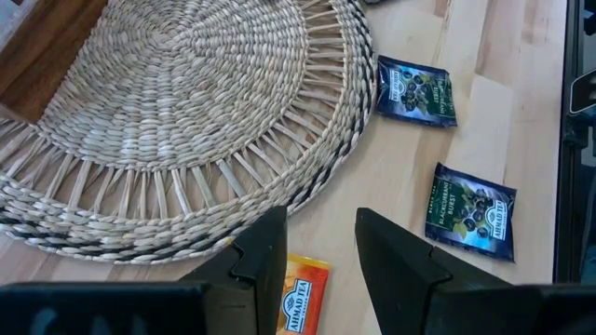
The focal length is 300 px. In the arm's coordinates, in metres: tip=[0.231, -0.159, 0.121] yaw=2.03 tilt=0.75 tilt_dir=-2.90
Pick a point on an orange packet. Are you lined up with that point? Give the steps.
Orange packet: at (300, 290)
Where the gripper would land if lowered vertically: (281, 258)
Gap right in the image ≈ 0.014 m
Gap up in the image ≈ -0.021 m
Image right, in the arm's axes = (cos(yaw), sin(yaw)) = (cos(2.03), sin(2.03)) = (-0.443, 0.896)
Image up, in the arm's axes = (-sin(yaw), cos(yaw)) = (-0.896, -0.443)
Move = gap right × image right + gap up × image up = 0.014 × (-0.443, 0.896) + (-0.021) × (-0.896, -0.443) = (0.013, 0.022) m
Target = tip + move = (0.231, -0.159) + (0.013, 0.022) = (0.244, -0.137) m
Distance to move = √(0.013² + 0.022²) = 0.026 m
Lined up (within 0.02 m)? 0.026 ≥ 0.02, so no
